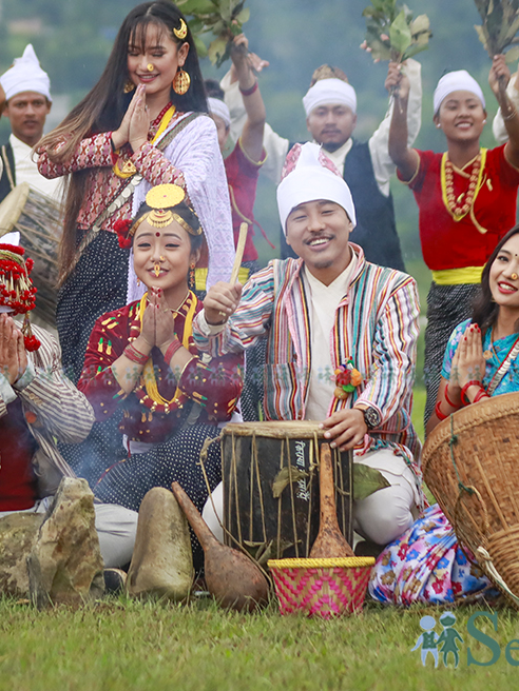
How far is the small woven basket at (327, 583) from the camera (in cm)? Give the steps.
Edge pixels: (267, 564), (375, 560)
Physical size ≈ 31.7 cm
Size in pixels = √((375 − 267)² + (564 − 560)²) = 108 px
Focal length ≈ 2870 px
Distance from the camera = focal length × physical size / size in pixels = 2870 × 31.7 / 108 = 842.4 cm
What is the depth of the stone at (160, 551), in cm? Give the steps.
Edge pixels: (169, 490), (157, 599)
Physical size ≈ 34.4 cm
Size in pixels = √((169 − 157)² + (599 − 490)²) = 110 px
Distance from the camera = focal length × physical size / size in pixels = 2870 × 34.4 / 110 = 897.5 cm
